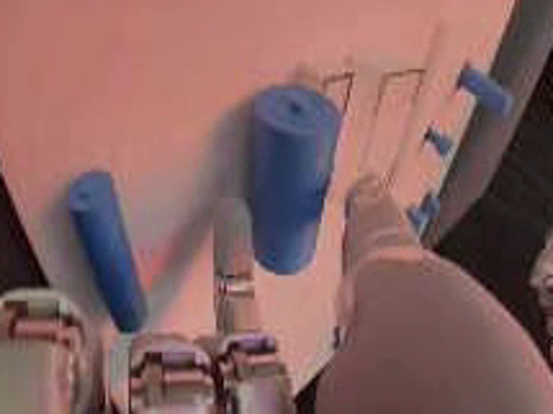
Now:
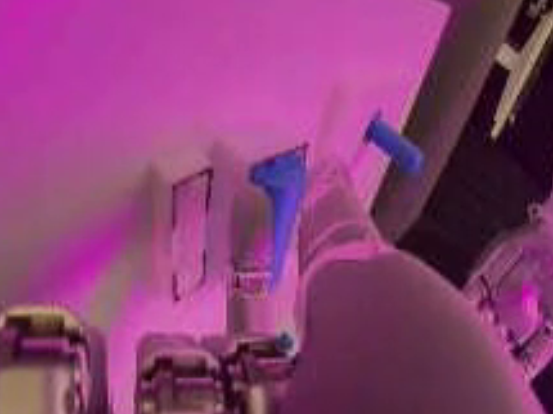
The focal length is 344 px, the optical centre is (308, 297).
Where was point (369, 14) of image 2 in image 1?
out of view
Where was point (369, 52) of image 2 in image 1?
[457, 1]
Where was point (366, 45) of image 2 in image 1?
out of view
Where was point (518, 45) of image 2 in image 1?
out of view
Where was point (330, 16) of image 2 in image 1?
out of view
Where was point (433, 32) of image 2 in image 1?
out of view
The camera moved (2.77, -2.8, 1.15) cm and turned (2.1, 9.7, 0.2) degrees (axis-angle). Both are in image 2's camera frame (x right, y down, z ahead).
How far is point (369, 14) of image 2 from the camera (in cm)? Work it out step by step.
Same point in image 1: out of view, so can't triangulate
Depth: about 16.8 cm
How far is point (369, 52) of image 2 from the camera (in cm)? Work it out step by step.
Same point in image 1: (457, 1)
Lens distortion: too large to triangulate
Depth: about 19.1 cm
